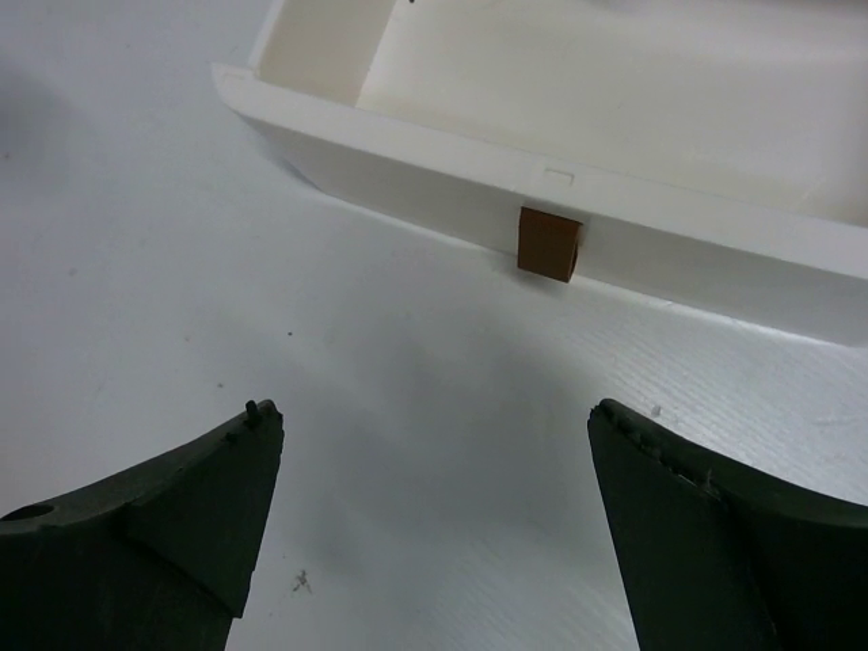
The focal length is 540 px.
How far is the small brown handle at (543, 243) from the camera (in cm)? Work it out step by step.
True size ≈ 2.0 cm
Endpoints: (519, 237), (576, 253)
Size in the image = √((576 − 519)² + (253 − 237)²) = 59 px
Distance = focal length × true size / size in the image = 540 × 2.0 / 59 = 18.3 cm
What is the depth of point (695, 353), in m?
0.21
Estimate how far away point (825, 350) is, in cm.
19.9
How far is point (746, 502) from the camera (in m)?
0.08
